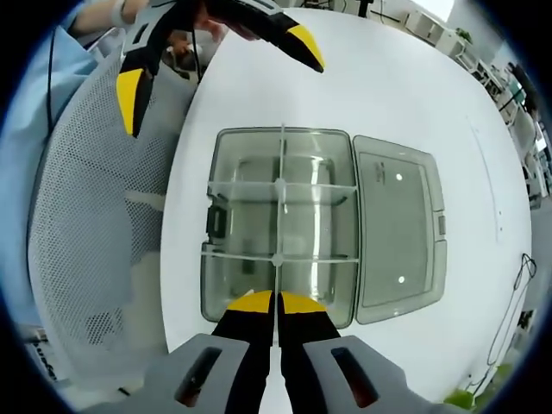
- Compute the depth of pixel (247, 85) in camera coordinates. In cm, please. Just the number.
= 21.8
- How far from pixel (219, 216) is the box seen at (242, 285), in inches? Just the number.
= 2.8
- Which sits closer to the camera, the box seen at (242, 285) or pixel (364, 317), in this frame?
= pixel (364, 317)
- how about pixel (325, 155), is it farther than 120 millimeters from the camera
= Yes
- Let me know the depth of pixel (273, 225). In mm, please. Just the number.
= 176
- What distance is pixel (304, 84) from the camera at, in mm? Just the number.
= 213
